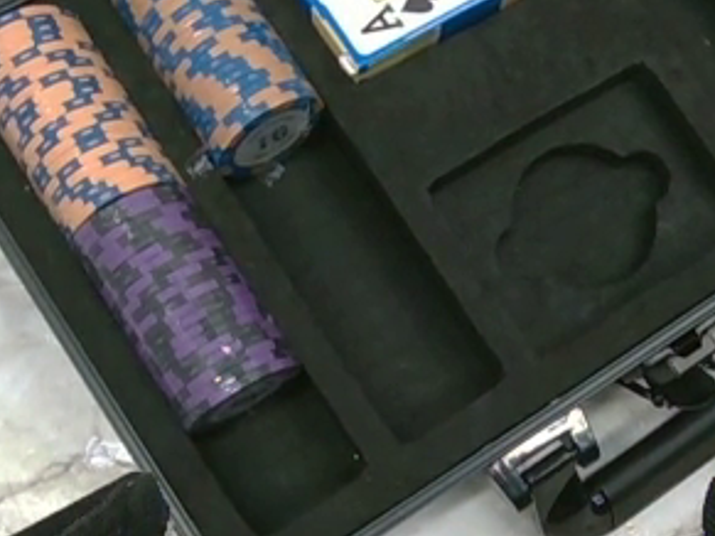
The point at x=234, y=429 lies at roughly 0.308 m from the camera.
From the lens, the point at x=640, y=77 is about 0.335 m away.
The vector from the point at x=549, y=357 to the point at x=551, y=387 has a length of 0.010 m.
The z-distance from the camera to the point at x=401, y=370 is 0.319 m.
